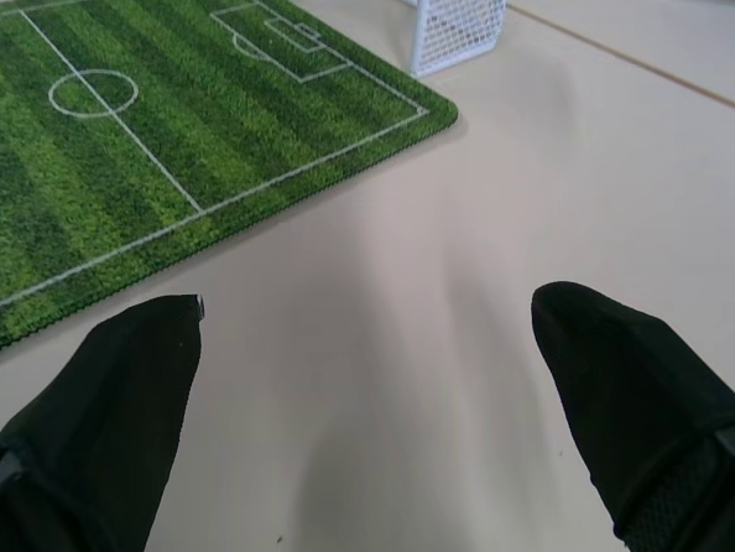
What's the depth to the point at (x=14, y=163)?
The camera sees the point at (x=14, y=163) at a depth of 16.1 centimeters.

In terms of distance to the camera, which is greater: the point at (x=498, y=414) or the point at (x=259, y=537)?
Between the point at (x=498, y=414) and the point at (x=259, y=537), the more distant from the lens is the point at (x=498, y=414).

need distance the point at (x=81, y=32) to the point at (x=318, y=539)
From the point at (x=81, y=32) to the point at (x=318, y=539) it is 24.5 centimeters.

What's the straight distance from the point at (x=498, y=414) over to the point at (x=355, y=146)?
As the crow flies, the point at (x=498, y=414) to the point at (x=355, y=146) is 11.2 centimeters.

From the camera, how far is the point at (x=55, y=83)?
The estimated depth of the point at (x=55, y=83) from the camera is 19.4 centimeters.

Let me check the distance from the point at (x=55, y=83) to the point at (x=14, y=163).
From the point at (x=55, y=83) to the point at (x=14, y=163) it is 5.3 centimeters.

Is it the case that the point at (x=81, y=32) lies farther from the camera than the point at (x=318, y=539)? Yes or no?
yes

